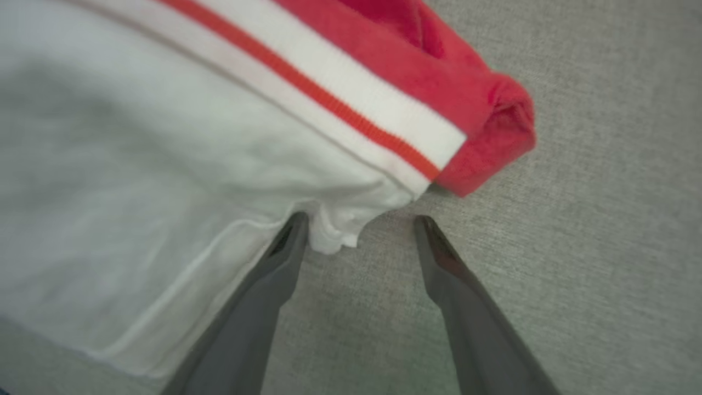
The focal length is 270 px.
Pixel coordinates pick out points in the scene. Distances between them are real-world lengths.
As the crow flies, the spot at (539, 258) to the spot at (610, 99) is 7 centimeters.
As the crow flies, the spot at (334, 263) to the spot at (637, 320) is 11 centimeters.
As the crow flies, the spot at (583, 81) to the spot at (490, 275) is 9 centimeters.
